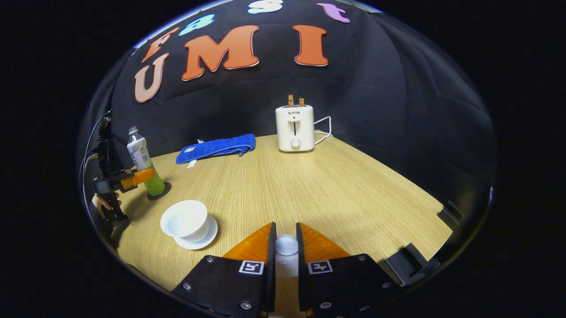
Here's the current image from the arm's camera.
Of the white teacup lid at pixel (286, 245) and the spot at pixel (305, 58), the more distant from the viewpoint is the spot at pixel (305, 58).
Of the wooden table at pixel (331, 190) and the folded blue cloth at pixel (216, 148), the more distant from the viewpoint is the folded blue cloth.
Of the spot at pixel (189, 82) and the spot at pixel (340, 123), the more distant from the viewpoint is the spot at pixel (340, 123).
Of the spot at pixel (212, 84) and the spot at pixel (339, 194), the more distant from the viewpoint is the spot at pixel (212, 84).
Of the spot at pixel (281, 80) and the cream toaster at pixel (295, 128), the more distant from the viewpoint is the spot at pixel (281, 80).
